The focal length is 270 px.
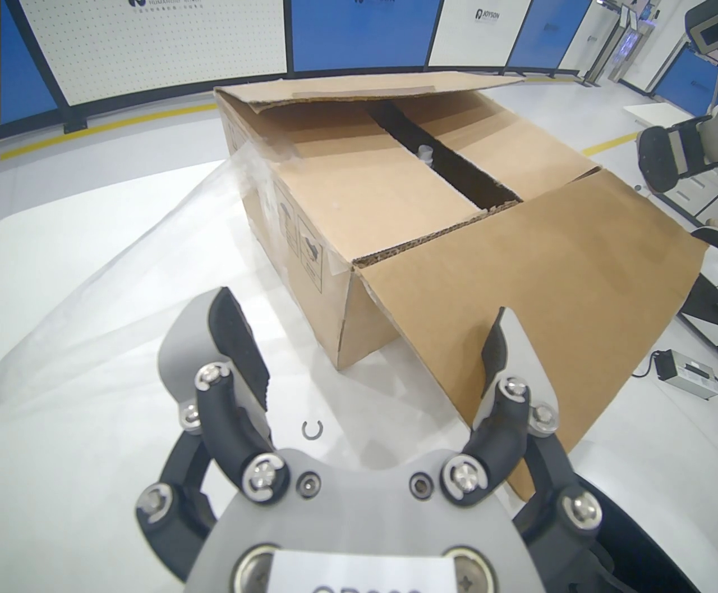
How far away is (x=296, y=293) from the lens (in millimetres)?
275

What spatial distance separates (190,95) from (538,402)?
260.6cm

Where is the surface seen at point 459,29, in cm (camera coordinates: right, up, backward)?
(88.0, 253.5, -237.0)

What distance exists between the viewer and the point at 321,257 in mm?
166

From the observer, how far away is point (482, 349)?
0.121m

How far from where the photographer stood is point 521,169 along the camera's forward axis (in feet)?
0.815

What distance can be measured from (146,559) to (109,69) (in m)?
2.400

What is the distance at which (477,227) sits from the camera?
6.54 inches

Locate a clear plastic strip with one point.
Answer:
(246,167)

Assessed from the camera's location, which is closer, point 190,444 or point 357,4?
point 190,444

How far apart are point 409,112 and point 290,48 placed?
2307 mm

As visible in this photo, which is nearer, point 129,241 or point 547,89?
point 129,241

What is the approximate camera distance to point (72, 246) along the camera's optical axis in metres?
0.307

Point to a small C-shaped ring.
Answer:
(311, 429)

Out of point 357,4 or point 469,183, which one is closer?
point 469,183

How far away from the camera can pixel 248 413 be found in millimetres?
80

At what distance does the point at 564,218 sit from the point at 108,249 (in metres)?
0.475

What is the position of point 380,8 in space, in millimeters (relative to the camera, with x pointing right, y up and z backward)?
(108, 2220, -1917)

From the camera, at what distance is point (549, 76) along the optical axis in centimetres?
339.2
